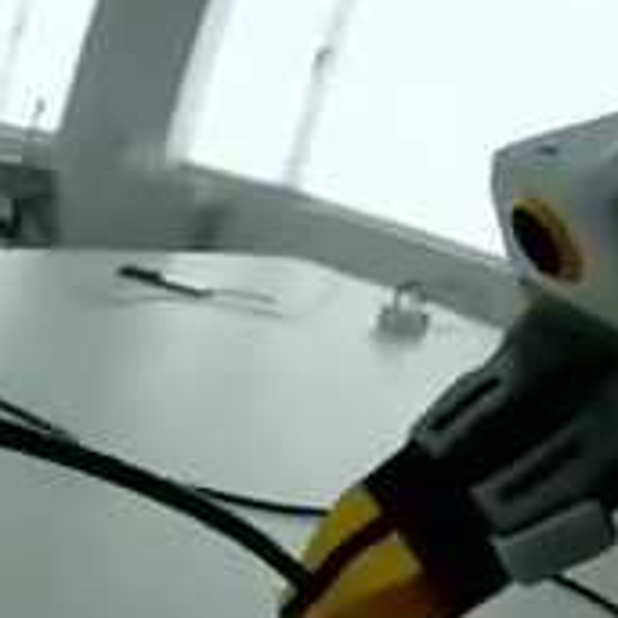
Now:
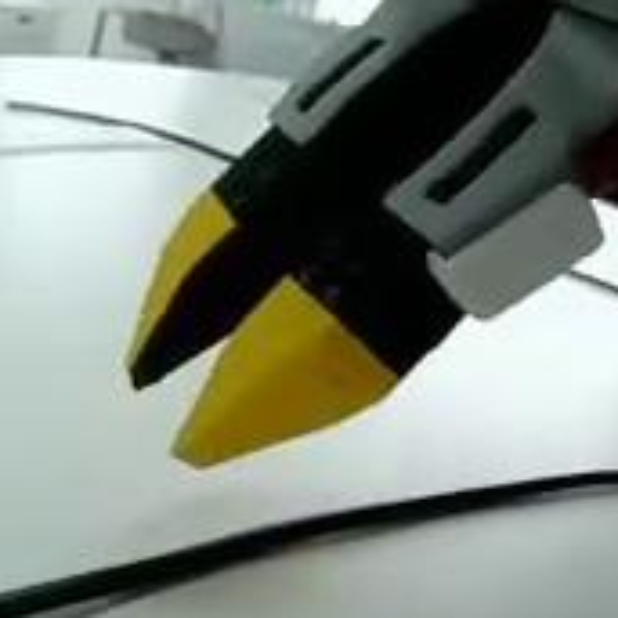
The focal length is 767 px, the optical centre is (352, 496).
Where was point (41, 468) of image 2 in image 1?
out of view
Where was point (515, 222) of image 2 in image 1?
moved
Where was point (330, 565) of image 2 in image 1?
out of view
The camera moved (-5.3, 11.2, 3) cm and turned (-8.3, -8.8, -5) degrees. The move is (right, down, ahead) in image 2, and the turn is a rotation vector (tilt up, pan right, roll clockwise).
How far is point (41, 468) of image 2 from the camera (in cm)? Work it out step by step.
In image 1: out of view, so can't triangulate
Depth ≈ 20.1 cm
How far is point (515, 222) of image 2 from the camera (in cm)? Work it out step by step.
In image 1: it moved, so can't triangulate
Depth ≈ 13.6 cm
